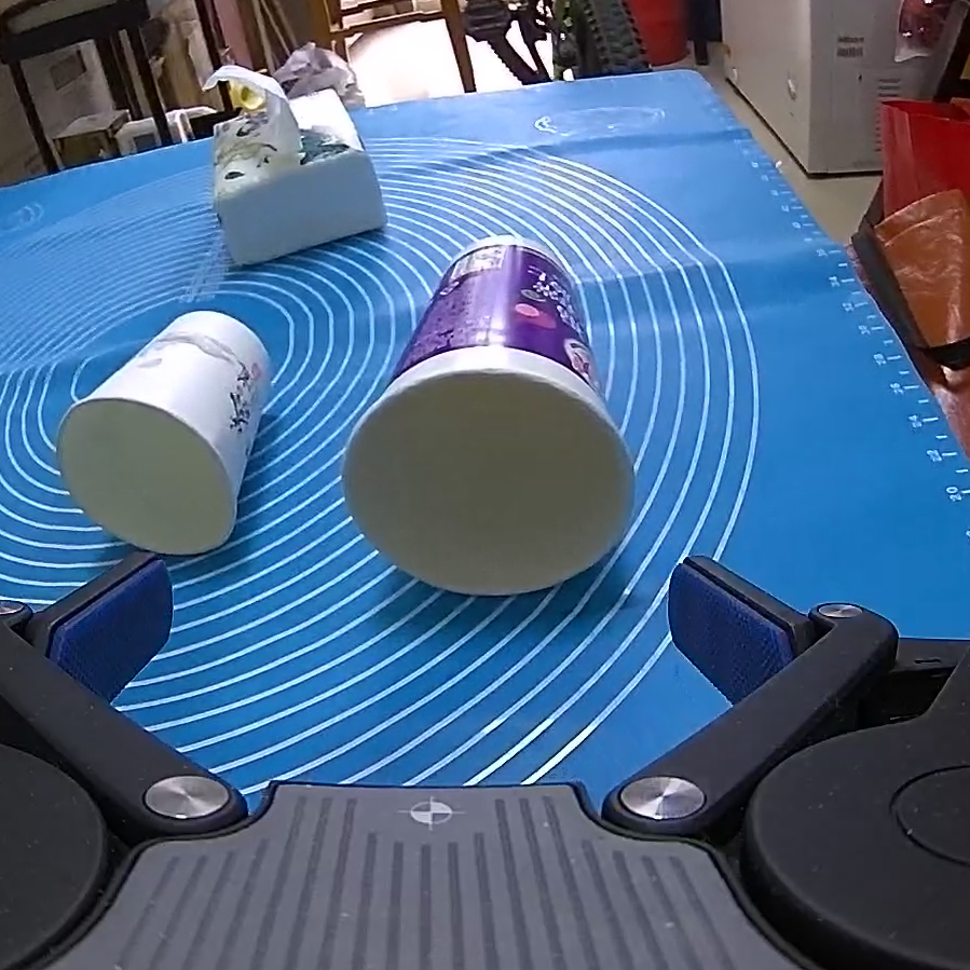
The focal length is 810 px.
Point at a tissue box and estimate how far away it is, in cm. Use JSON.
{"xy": [327, 196], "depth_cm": 42.4}
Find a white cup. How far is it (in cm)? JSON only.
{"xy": [153, 450], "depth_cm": 24.8}
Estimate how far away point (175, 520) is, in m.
0.263
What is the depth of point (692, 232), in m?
0.386
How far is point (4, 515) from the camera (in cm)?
30.6
